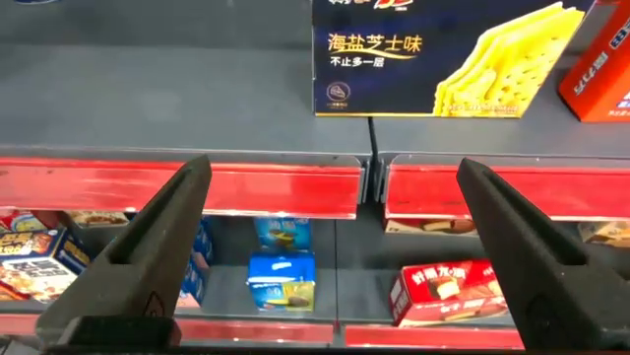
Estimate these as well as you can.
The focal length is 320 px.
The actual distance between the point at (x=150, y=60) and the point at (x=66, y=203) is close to 14.3 centimetres.
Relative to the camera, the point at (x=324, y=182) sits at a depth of 22.7 centimetres.
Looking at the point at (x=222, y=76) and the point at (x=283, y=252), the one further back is the point at (x=283, y=252).
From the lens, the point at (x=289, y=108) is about 25.8 centimetres away.
